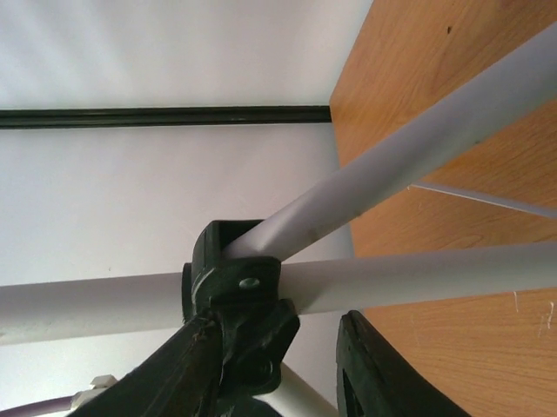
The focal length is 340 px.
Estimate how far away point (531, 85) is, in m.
0.074
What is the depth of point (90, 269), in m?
0.635
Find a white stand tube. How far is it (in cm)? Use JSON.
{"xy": [519, 82], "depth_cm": 7.4}
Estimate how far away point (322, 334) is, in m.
0.652
